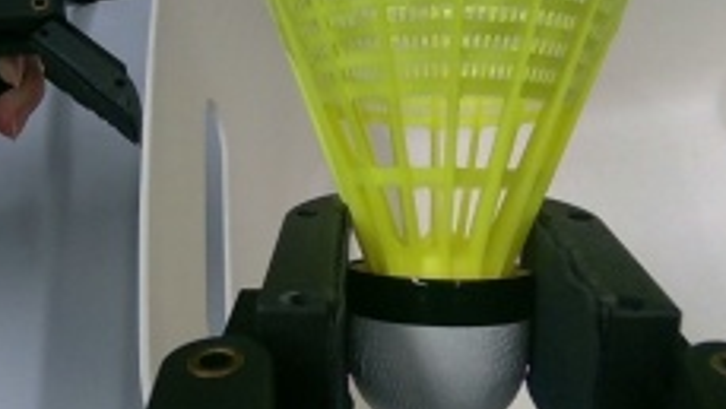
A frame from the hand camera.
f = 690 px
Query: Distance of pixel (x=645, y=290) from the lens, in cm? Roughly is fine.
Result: 8 cm
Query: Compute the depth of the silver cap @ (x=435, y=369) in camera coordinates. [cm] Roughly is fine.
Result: 9 cm
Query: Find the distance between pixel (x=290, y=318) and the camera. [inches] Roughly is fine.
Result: 3 in
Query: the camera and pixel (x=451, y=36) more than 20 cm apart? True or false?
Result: False
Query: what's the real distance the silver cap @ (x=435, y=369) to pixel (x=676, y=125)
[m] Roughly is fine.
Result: 0.26 m
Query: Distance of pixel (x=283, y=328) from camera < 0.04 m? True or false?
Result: False
